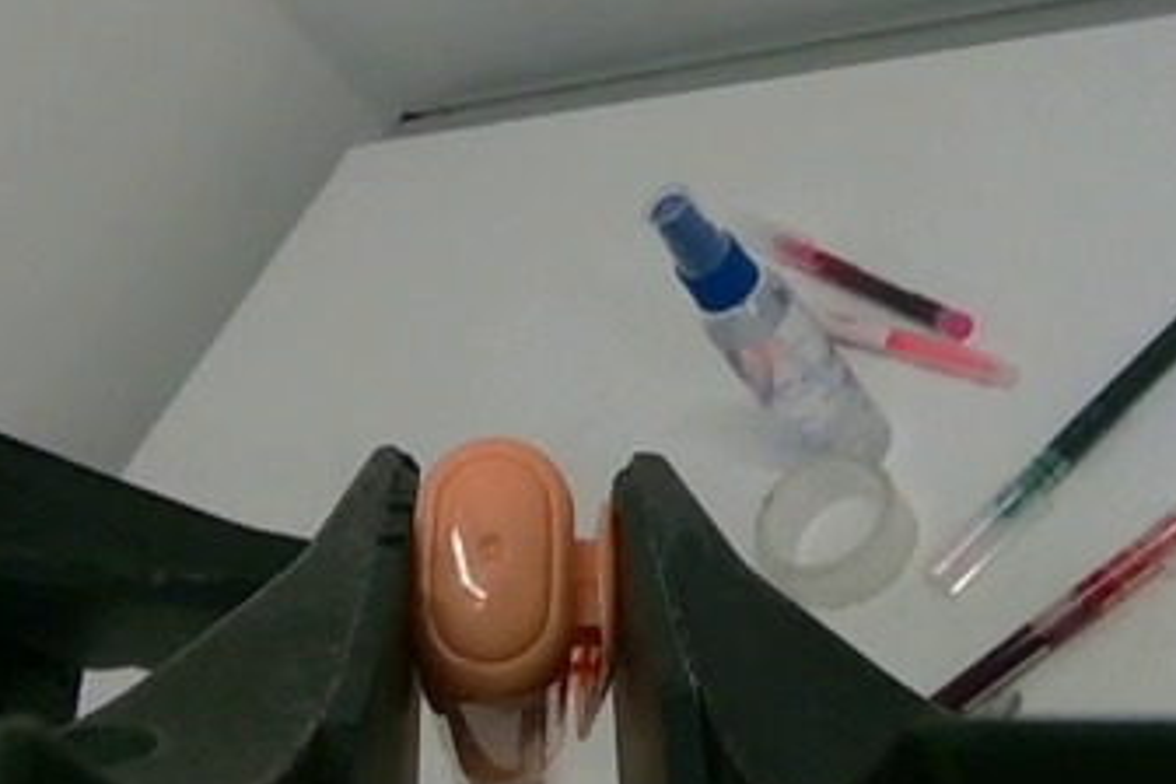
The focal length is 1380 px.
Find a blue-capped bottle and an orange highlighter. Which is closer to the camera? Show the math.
Blue-capped bottle: pixel (757, 327), depth ≈ 43.8 cm
Orange highlighter: pixel (509, 596), depth ≈ 11.7 cm
Depths: 11.7 < 43.8
Answer: orange highlighter
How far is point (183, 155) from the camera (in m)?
0.95
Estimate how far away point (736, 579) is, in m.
0.11
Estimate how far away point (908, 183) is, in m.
0.57
